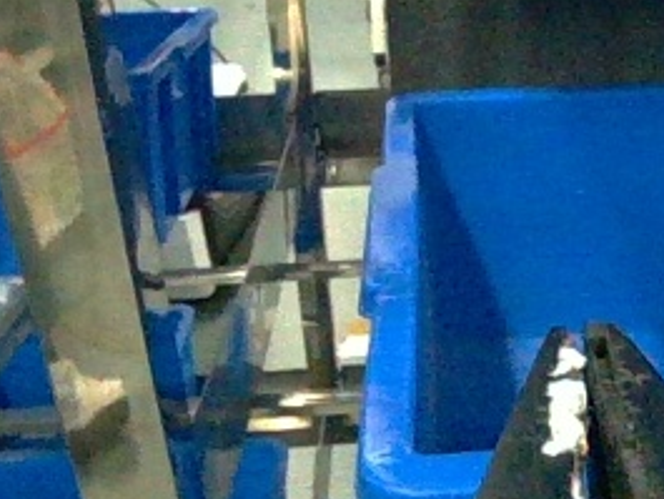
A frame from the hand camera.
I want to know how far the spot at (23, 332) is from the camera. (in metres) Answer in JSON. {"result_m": 0.847}
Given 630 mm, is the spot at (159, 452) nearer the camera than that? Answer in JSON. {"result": true}
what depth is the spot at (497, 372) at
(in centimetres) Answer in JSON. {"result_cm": 62.4}
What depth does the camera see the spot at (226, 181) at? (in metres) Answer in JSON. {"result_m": 1.136}
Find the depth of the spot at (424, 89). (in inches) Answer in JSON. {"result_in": 23.8}
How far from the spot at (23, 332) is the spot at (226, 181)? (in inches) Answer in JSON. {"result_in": 13.5}
